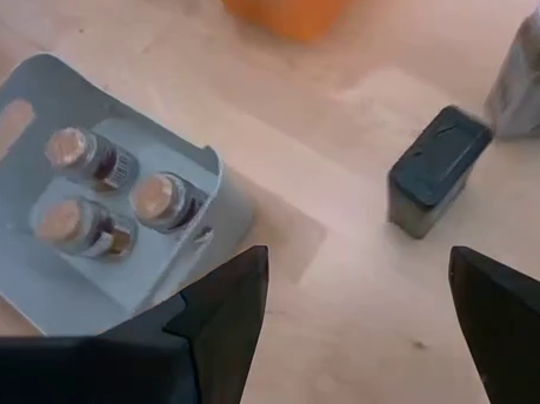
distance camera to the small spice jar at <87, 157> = 269 mm
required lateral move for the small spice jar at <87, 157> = left
